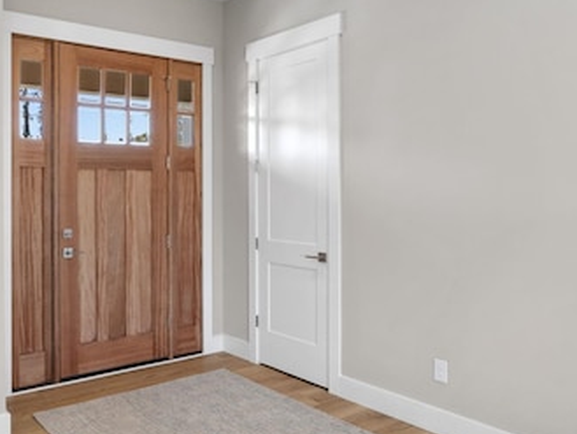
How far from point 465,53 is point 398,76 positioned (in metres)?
0.40

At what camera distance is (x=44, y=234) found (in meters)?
3.63

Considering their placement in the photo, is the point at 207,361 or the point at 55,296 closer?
the point at 55,296

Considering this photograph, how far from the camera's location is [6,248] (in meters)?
3.43

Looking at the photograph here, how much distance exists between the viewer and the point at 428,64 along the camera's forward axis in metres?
3.28

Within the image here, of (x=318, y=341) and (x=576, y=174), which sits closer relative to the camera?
(x=576, y=174)

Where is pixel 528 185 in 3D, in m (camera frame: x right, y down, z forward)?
(1.13, -0.15, 2.91)

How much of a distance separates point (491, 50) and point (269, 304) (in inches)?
89.9

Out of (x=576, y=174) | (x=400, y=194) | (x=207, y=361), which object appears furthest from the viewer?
(x=207, y=361)

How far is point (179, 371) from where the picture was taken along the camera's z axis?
4.11m

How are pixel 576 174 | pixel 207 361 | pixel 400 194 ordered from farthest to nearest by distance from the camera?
pixel 207 361 → pixel 400 194 → pixel 576 174

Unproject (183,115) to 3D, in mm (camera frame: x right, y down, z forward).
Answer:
(-854, -816, 4410)

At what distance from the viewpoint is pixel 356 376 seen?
368cm

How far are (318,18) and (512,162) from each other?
1.65 metres

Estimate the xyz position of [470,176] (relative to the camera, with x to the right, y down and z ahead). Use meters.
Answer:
(0.93, -0.21, 3.12)

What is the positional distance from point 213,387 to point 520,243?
2102 millimetres

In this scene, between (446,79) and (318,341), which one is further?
(318,341)

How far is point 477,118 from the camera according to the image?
3.09 m

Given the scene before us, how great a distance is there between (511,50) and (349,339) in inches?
75.1

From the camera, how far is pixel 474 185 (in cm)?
310

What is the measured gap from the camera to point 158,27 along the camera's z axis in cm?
420

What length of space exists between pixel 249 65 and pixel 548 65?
219 cm

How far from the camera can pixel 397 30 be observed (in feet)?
11.2
